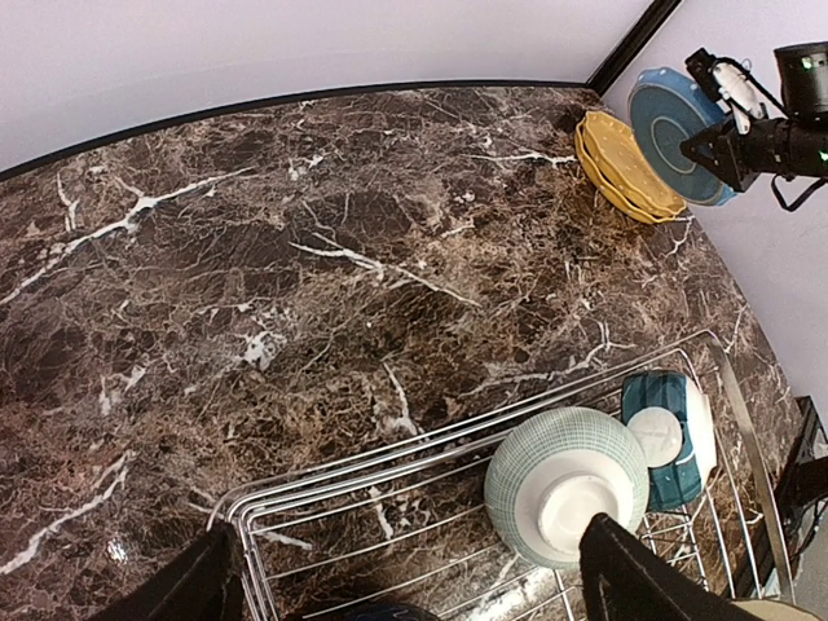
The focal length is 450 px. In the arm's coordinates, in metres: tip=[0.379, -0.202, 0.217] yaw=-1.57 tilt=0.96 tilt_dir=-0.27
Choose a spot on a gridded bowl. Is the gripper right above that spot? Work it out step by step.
Gridded bowl: pixel (567, 466)
Where the gripper would land: (303, 534)
Error right in the image ≈ 0.129 m
Error up in the image ≈ 0.034 m
Image right, in the arm's axes = (cos(yaw), sin(yaw)) = (cos(-1.57), sin(-1.57)) = (0.001, -1.000)
Image up, in the arm's axes = (-sin(yaw), cos(yaw)) = (1.000, 0.001)
Move = error right * image right + error up * image up = 0.129 * (0.001, -1.000) + 0.034 * (1.000, 0.001) = (0.034, -0.129) m
New position = tip + move = (0.379, -0.202) + (0.034, -0.129) = (0.413, -0.331) m
Length of the move = sqrt(0.034^2 + (-0.129)^2) = 0.133 m
Lined up (within 0.02 m)? 0.133 >= 0.02, so no
